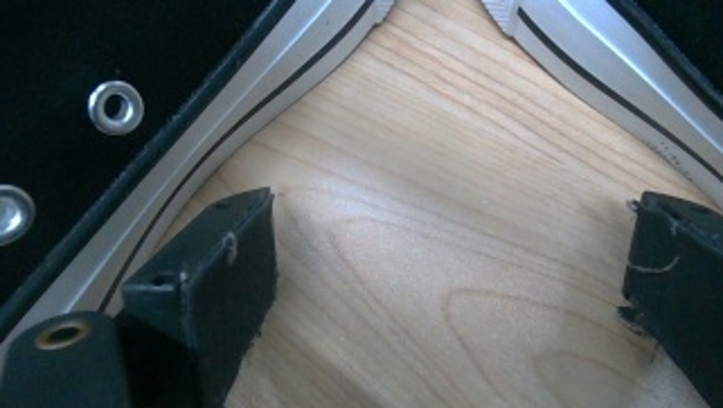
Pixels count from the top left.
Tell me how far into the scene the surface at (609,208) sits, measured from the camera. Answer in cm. 10.9 centimetres
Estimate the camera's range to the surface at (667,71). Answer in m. 0.092 metres
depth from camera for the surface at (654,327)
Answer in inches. 3.2 inches
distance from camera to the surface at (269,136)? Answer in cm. 12.5 centimetres
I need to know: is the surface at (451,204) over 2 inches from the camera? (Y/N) Y
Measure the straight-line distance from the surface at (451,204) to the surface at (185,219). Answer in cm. 6.1 centimetres
